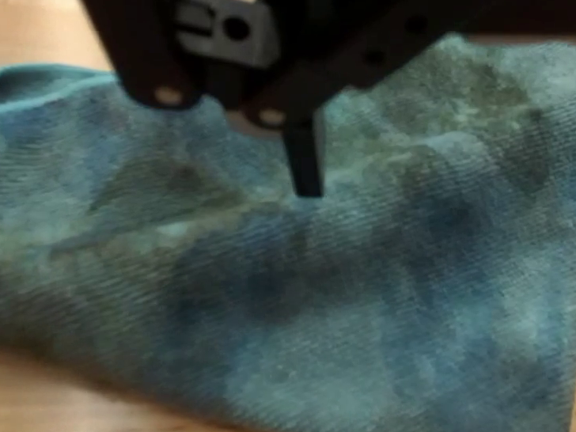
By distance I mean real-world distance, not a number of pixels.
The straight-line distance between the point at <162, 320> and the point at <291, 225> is 43 millimetres.
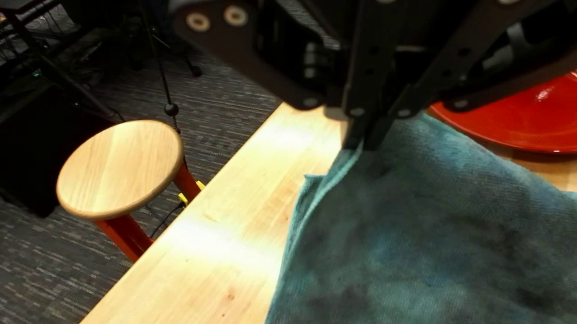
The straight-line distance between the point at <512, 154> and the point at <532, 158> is 16 millimetres.
